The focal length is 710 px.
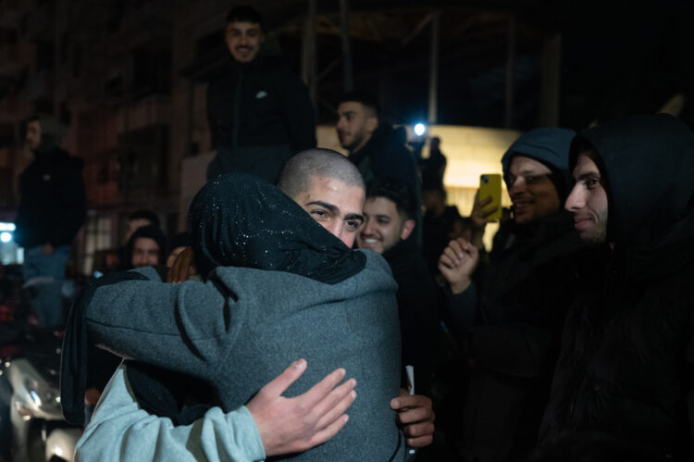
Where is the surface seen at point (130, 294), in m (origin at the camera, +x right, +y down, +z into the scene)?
(-0.55, 0.16, 1.81)

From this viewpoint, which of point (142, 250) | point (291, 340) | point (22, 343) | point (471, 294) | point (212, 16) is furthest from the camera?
point (212, 16)

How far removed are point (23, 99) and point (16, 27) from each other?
517cm

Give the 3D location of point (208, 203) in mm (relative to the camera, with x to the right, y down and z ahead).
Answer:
(-362, -73, 1858)

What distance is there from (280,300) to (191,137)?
18.8 metres

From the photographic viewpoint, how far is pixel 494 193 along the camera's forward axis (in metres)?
3.66

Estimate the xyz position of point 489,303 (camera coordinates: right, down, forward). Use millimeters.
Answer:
(611, 310, 3053)

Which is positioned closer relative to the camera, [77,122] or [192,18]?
[192,18]

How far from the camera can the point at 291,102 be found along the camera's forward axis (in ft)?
14.6

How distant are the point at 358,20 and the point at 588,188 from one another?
47.6ft

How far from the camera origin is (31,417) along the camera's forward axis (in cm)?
446

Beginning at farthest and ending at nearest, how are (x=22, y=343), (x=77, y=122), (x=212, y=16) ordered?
(x=77, y=122), (x=212, y=16), (x=22, y=343)

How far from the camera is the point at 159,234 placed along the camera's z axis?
6.12 m

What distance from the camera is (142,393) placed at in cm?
183

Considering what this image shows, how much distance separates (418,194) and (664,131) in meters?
2.64

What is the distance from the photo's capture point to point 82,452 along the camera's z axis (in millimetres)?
1776

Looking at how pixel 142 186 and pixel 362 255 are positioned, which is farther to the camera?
pixel 142 186

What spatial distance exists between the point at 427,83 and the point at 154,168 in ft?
31.2

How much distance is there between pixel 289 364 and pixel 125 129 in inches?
1003

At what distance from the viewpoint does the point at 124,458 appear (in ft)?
5.60

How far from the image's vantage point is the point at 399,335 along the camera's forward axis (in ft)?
6.78

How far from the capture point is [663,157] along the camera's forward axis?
2.13 metres

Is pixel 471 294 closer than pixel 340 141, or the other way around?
pixel 471 294
